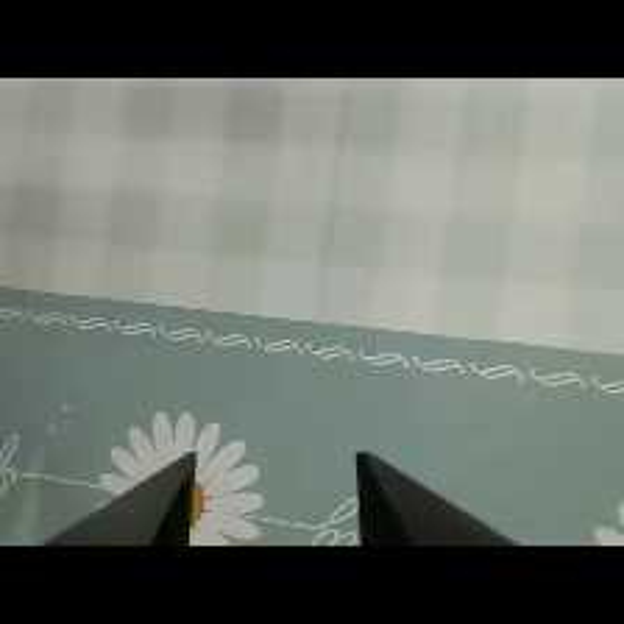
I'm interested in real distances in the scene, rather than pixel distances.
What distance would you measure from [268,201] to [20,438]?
24.6 cm

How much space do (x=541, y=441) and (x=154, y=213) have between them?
0.296m

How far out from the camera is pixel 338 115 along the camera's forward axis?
42.4cm

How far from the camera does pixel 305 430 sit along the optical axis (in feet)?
1.378

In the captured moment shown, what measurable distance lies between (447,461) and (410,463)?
2.2 centimetres

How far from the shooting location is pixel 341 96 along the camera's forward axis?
0.423 meters

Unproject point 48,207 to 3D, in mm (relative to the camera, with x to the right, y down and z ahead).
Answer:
(-163, -102, 468)

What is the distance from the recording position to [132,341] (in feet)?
1.489

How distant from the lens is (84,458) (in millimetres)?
452

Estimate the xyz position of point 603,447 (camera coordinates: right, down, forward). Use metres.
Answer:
(0.197, 0.060, 0.380)

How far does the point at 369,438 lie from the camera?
1.343 feet

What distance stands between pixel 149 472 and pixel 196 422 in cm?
4.8

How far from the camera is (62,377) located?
1.511ft

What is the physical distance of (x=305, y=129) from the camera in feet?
1.409

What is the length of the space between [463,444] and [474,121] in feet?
0.668

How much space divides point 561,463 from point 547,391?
0.144ft

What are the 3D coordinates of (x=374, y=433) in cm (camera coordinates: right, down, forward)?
(6.6, 5.5, 40.9)

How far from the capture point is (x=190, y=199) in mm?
445
